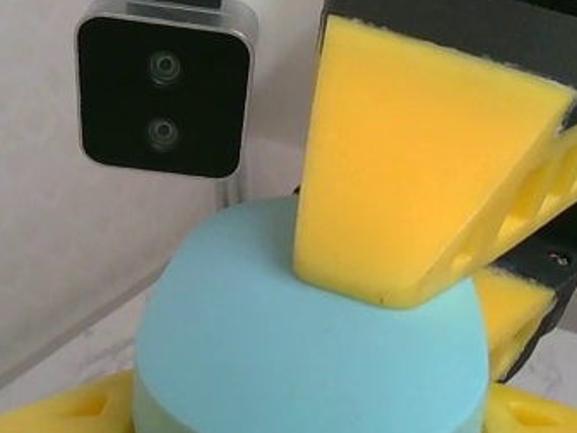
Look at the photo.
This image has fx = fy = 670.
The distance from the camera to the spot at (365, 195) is 0.08 metres.
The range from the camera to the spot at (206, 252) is 0.08 metres.
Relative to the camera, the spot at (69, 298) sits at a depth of 0.76 metres.
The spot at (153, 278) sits 0.85 metres from the camera.
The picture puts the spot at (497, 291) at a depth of 0.13 metres.
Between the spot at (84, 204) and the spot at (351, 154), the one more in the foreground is the spot at (351, 154).
